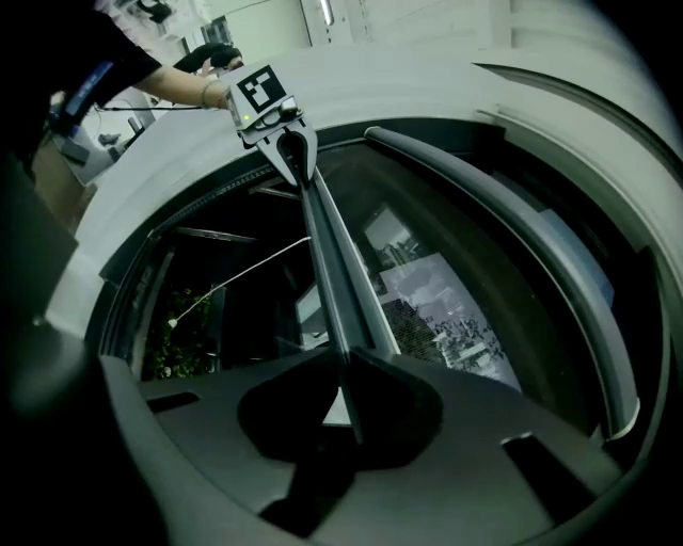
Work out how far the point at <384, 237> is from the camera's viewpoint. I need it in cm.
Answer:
17.3 centimeters
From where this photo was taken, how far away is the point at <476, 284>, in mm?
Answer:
130 millimeters
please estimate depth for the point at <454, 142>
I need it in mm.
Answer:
444 millimeters
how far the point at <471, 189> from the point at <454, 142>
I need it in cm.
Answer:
54.1 centimeters
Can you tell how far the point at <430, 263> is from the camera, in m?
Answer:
0.146 meters
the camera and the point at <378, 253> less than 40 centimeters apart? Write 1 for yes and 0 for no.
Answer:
1
